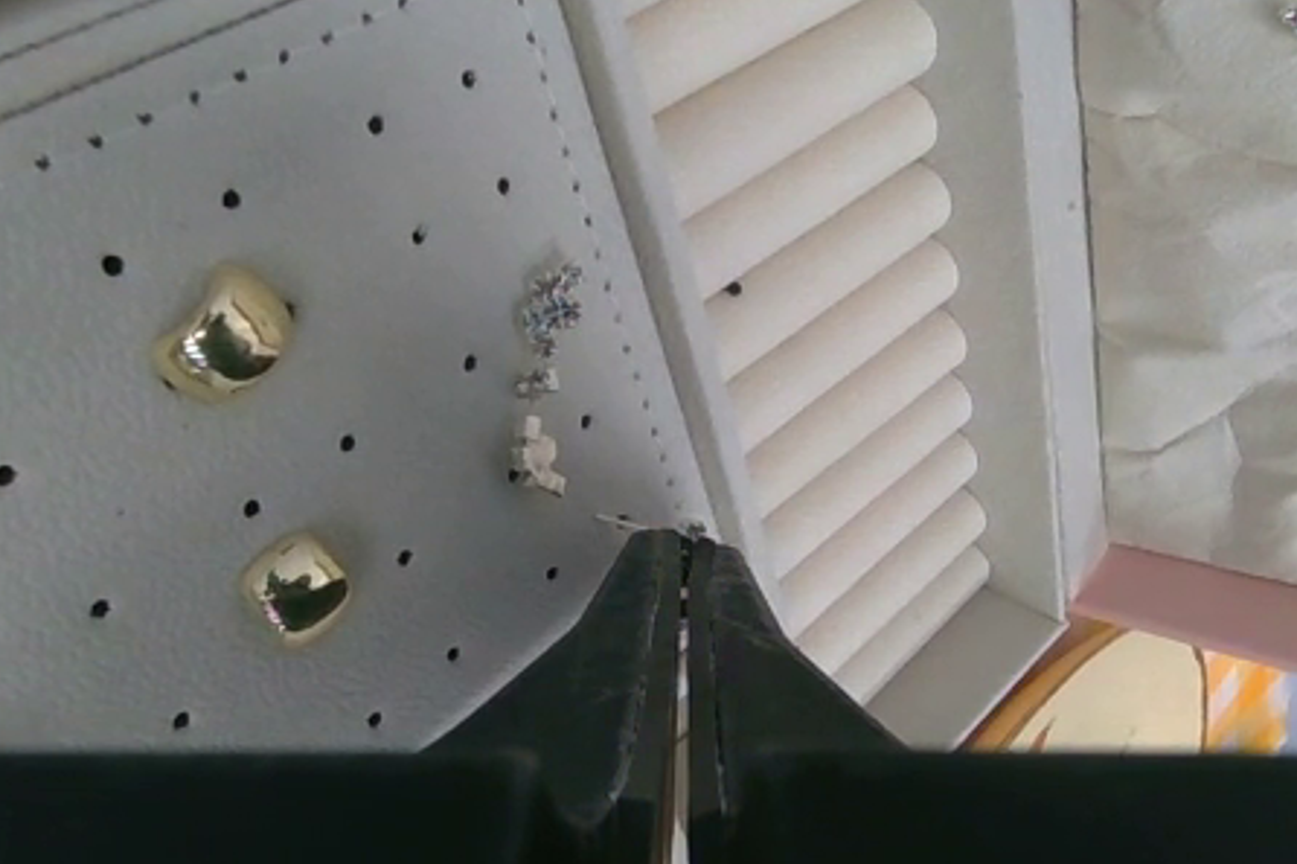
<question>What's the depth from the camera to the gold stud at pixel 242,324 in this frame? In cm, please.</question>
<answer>10.6 cm</answer>
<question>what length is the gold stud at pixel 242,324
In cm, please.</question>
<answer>1.2 cm</answer>
